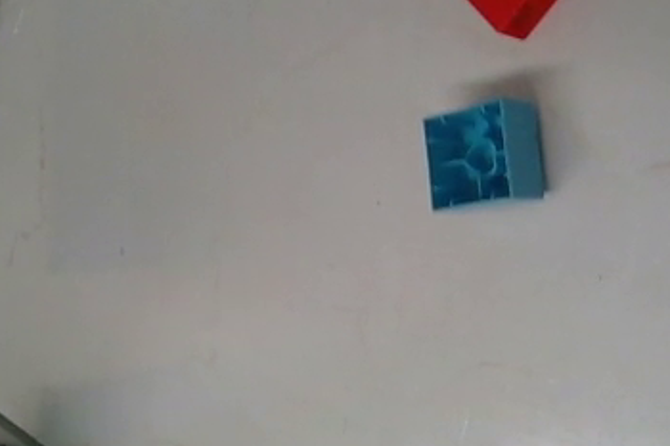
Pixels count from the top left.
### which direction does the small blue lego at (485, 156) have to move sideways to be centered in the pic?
left

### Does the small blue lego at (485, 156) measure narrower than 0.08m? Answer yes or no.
yes

